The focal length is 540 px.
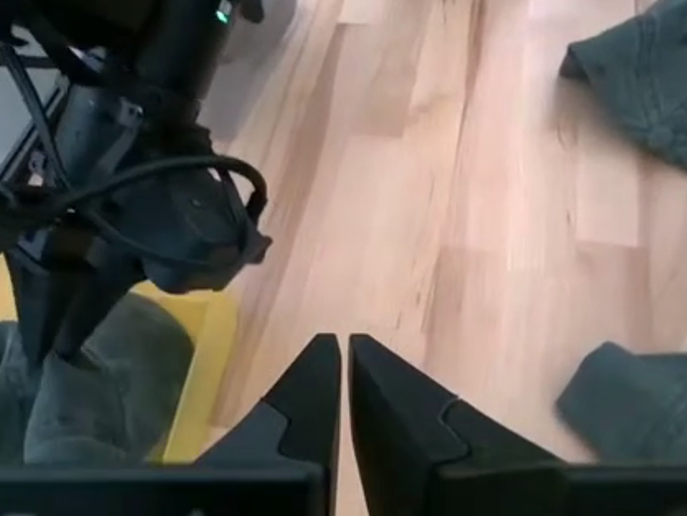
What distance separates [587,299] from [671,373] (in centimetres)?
6.6

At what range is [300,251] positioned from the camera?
419 mm

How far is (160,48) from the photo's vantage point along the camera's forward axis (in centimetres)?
21.7

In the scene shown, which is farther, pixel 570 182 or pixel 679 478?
pixel 570 182

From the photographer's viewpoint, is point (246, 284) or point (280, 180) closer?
point (246, 284)

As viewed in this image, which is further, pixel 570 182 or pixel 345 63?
pixel 345 63

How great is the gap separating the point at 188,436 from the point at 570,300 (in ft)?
0.888

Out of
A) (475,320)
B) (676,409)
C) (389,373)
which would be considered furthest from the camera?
(475,320)

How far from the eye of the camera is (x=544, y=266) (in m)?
0.393

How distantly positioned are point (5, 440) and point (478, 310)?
0.300m

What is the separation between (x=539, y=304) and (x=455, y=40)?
0.287 metres

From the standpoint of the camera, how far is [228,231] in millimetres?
229

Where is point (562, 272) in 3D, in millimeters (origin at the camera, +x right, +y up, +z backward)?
(153, -11, -390)

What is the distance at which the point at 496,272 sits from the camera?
0.394 meters

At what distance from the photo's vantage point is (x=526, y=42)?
1.698 feet

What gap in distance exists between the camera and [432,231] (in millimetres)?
417

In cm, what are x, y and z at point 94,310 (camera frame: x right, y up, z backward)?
(-12.4, -2.6, -25.5)

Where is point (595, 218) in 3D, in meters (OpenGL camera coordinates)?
(0.184, 0.029, -0.410)

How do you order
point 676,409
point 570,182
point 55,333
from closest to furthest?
1. point 55,333
2. point 676,409
3. point 570,182

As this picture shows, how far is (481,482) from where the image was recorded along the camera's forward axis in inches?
1.91

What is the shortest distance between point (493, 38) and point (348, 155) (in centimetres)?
19.3

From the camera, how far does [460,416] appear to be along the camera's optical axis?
71 millimetres

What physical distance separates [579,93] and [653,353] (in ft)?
0.778
